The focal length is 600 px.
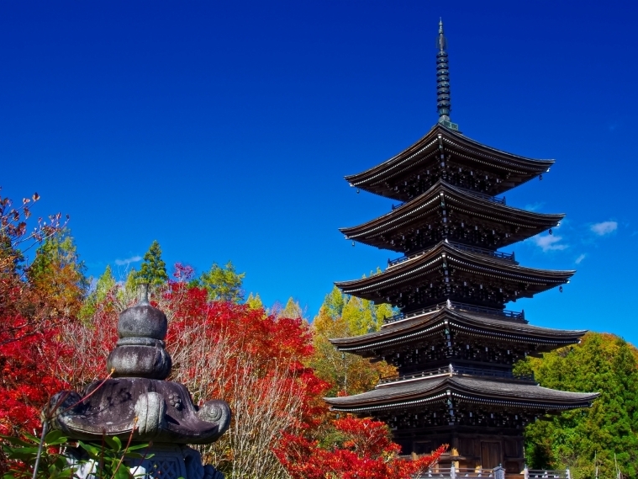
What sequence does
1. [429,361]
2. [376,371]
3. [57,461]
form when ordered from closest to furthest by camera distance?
[57,461]
[429,361]
[376,371]

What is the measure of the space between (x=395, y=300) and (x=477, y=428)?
6.41 metres

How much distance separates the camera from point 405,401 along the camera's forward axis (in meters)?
21.0

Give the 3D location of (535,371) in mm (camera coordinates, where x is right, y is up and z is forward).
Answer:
(16808, -10268, 46499)

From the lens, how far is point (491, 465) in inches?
849

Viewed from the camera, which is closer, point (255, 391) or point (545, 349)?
point (255, 391)

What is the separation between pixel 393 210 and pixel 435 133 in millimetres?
3594

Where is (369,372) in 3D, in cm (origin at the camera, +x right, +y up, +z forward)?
(335, -881, 3956)

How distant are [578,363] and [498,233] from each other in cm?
2148

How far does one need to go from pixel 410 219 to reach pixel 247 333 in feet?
30.9

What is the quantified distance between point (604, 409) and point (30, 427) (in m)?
38.2

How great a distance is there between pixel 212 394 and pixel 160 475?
16247 millimetres

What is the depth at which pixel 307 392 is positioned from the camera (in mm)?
25715

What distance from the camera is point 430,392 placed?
20.0m

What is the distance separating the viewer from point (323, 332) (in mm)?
45223

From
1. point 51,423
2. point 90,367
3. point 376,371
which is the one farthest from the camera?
point 376,371

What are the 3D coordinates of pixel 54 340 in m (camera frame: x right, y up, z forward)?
(-9.62, -3.66, 21.55)

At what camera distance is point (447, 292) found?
2303cm

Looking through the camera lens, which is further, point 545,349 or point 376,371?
point 376,371

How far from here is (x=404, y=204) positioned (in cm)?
2475

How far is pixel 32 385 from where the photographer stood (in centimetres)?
1477

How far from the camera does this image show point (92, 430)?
5660 millimetres
